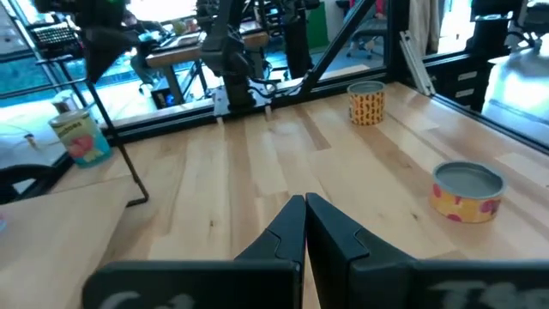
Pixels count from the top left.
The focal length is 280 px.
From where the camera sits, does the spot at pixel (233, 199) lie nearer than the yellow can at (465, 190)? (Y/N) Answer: N
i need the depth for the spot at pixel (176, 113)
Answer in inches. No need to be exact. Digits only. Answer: 25
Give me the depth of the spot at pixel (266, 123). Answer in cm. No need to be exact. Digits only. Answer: 56
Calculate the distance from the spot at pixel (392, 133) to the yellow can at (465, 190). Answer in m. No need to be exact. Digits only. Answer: 0.18
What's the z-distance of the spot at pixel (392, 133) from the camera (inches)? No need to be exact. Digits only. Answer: 18
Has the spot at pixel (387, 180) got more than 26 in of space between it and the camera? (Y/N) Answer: N
